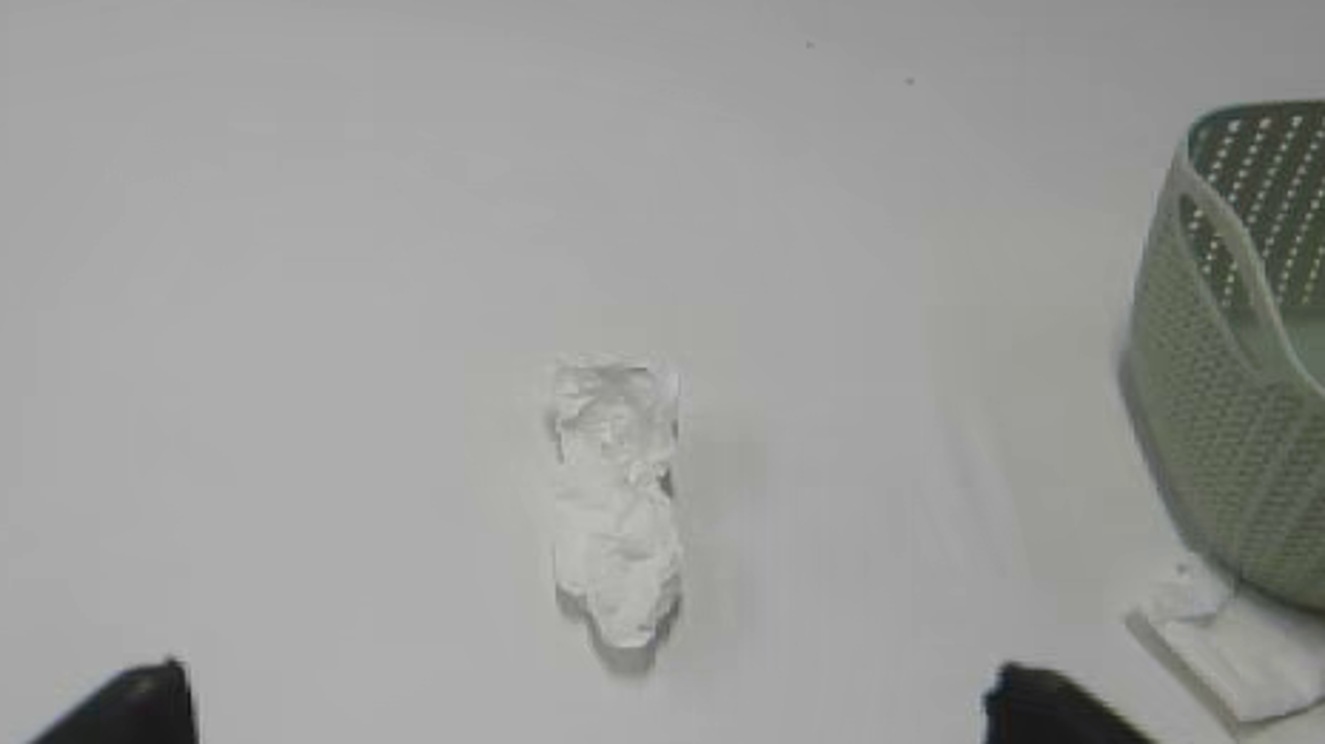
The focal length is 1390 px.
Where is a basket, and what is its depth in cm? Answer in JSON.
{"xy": [1292, 463], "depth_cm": 39.1}
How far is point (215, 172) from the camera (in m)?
0.550
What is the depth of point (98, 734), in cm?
10.2
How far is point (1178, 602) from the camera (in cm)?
43.1
